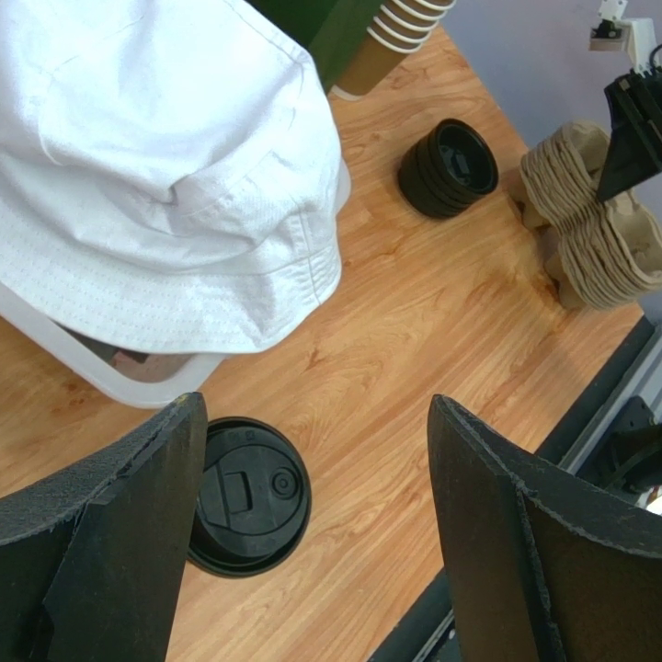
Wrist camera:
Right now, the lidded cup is 7.6 inches from the gripper tips.
